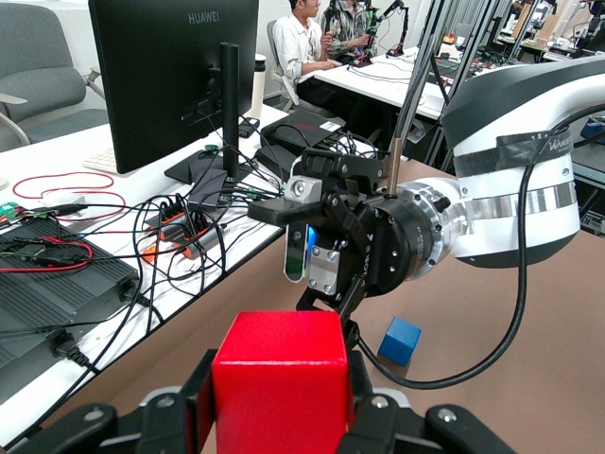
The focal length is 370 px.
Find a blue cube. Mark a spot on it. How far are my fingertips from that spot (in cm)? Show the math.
Where the fingertips would meet: pixel (282, 369), depth: about 16.4 cm
Blue cube: pixel (400, 341), depth: about 58.9 cm
Forward = object depth - fingertip depth = 58.9 - 16.4 = 42.5 cm
Right of the fingertips: about 16.3 cm
Down from the fingertips: about 11.6 cm
Straight-line distance = sqrt(forward^2 + right^2 + down^2) = sqrt(42.5^2 + 16.3^2 + 11.6^2) = 47.0 cm
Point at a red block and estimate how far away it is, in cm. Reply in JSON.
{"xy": [279, 377], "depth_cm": 13.0}
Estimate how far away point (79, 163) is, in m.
0.93
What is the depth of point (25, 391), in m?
0.48
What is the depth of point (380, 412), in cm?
10.9
